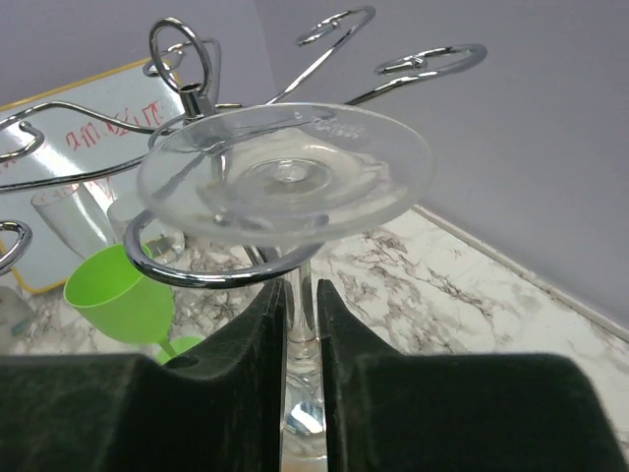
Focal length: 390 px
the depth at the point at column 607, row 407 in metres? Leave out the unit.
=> 0.355
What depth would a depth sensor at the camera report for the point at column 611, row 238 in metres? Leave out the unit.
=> 0.384
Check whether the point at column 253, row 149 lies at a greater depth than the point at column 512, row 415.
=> yes
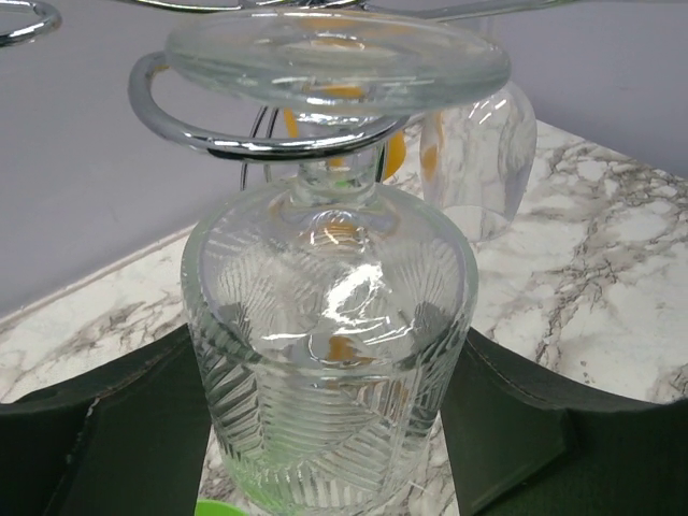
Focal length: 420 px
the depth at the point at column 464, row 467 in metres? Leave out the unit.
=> 0.106
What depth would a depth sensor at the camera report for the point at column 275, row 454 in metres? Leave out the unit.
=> 0.115
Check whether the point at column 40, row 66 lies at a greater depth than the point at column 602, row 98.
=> no
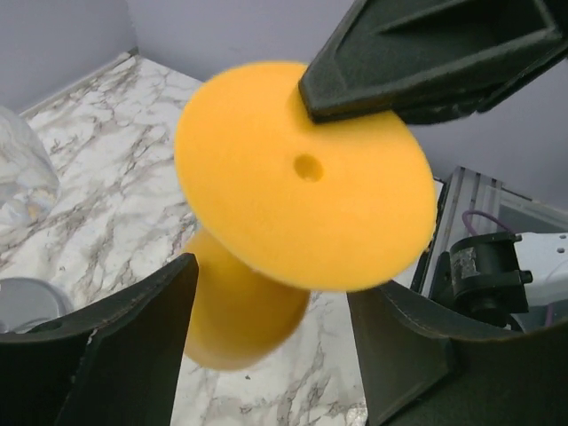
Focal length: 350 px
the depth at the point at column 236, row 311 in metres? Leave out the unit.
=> 0.142
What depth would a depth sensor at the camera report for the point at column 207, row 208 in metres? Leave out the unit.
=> 0.082
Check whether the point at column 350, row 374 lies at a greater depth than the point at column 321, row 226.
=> yes
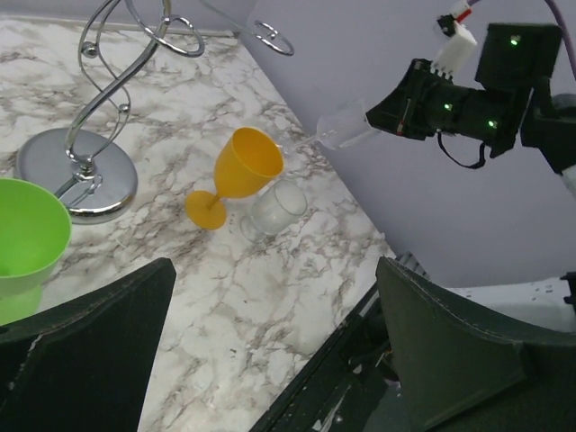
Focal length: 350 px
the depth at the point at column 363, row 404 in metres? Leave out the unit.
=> 0.592
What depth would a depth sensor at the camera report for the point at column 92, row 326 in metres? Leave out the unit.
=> 0.088
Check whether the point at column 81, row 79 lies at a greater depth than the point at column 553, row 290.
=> yes
